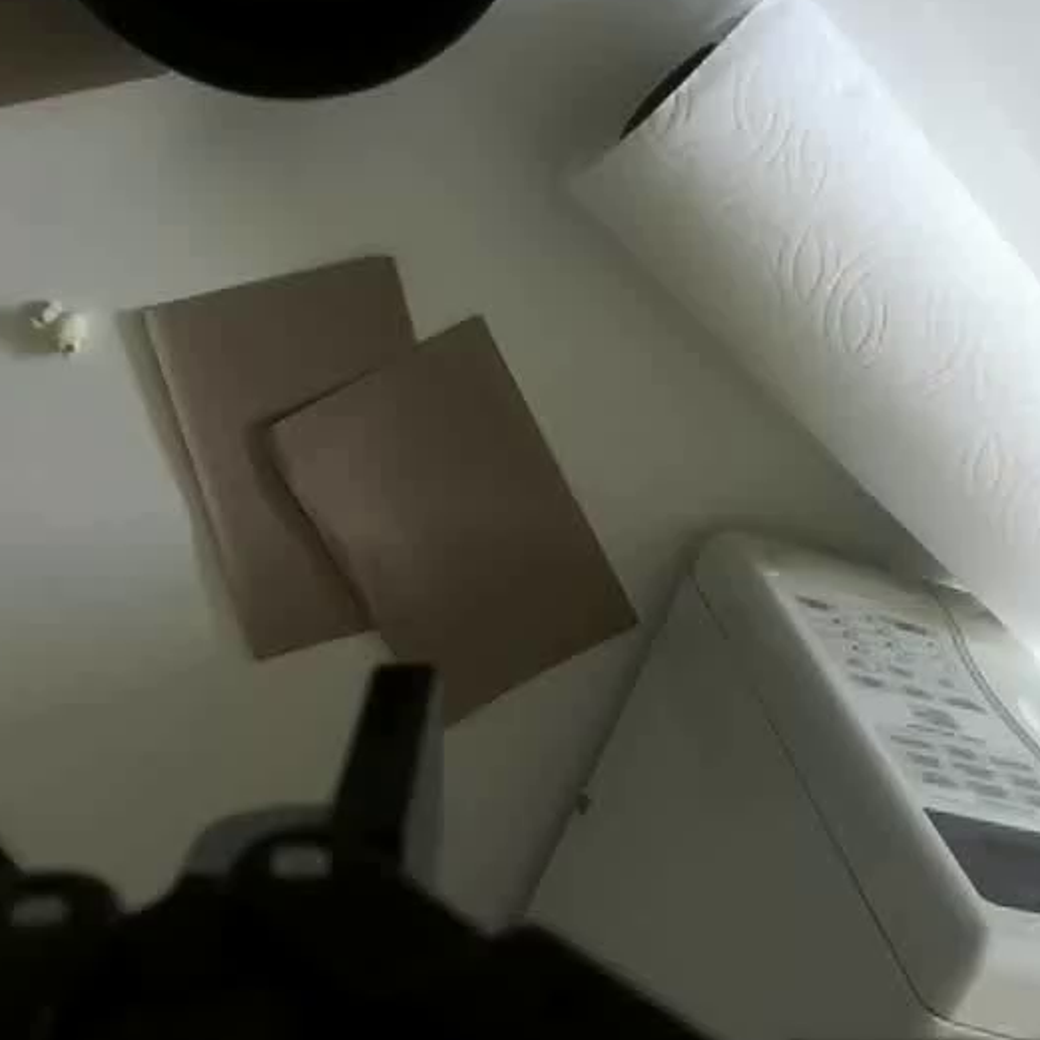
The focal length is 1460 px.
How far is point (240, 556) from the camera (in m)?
0.632
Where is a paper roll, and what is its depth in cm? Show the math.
Position in the image: (783, 198)
Opposite edges: (821, 439), (1014, 252)
Span in the image = √((1014 - 821)² + (439 - 252)²) = 269 px
True span ≈ 9.9 cm
Depth = focal length × true span / span in the image = 1460 × 9.9 / 269 = 53.7 cm
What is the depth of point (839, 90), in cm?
51.9
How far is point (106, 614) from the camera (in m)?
0.637
